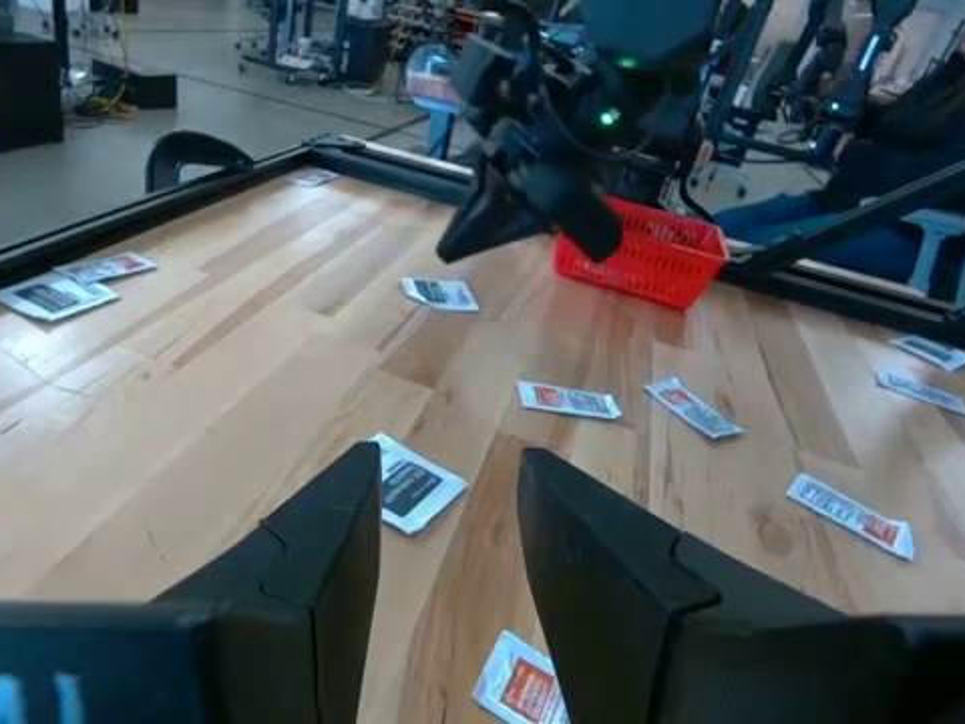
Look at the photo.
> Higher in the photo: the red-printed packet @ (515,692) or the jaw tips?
The jaw tips.
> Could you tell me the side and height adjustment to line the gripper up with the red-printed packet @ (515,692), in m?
Right 0.031 meters, down 0.138 meters.
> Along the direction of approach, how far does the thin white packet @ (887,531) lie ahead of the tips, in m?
~0.212 meters.
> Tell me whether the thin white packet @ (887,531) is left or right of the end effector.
Right.
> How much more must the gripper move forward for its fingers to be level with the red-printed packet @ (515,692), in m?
~0.087 meters.
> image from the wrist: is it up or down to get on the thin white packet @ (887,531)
Down.
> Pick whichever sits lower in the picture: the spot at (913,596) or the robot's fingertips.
The spot at (913,596).
